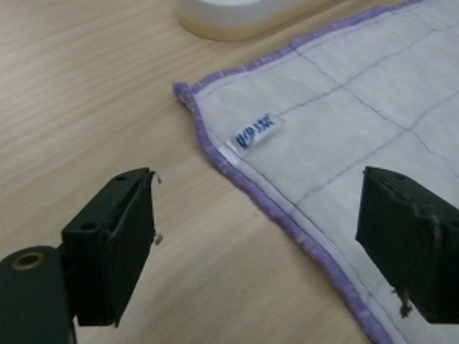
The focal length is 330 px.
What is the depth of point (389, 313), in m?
0.123
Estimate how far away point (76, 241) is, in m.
0.065
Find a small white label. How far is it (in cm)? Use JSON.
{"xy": [259, 130], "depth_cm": 15.8}
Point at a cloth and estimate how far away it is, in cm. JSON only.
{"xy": [407, 91], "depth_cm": 19.4}
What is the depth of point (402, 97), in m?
0.191
